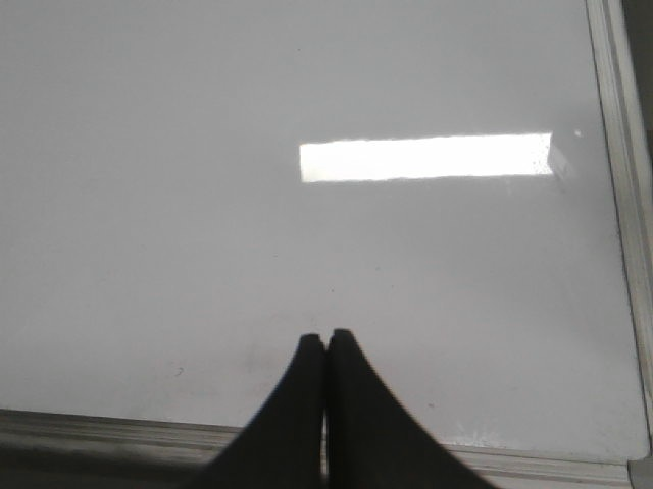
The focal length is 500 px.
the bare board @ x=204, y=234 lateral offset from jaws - Left: 7cm
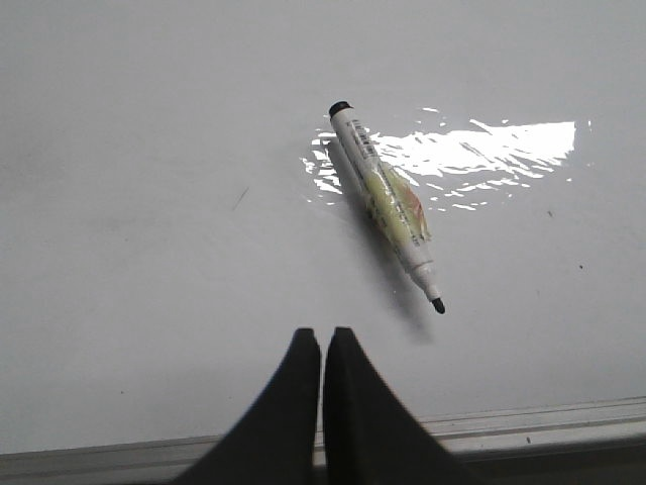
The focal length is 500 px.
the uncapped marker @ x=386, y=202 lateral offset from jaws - Right: 4cm
